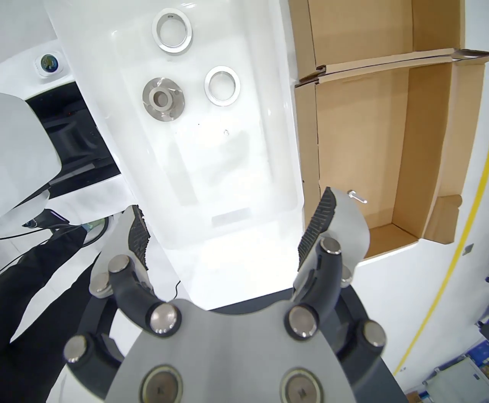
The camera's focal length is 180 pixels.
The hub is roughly 0.056 m across.
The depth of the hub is 0.243 m.
